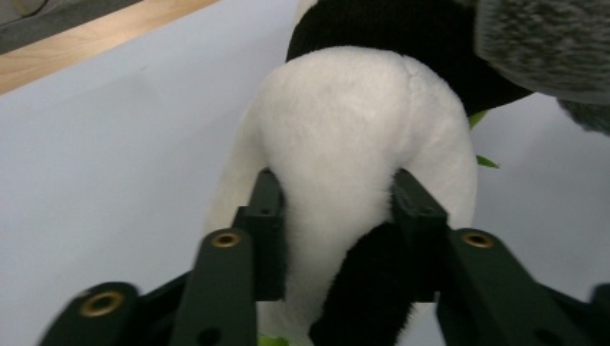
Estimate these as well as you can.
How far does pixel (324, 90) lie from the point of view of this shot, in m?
About 0.119 m
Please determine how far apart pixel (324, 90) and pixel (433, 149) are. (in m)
About 0.045 m
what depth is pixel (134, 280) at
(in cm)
About 17.9 cm
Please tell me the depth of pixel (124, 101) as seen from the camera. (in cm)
About 23.6 cm
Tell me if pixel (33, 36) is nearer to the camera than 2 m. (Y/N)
Y
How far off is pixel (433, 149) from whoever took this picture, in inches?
About 4.3 in
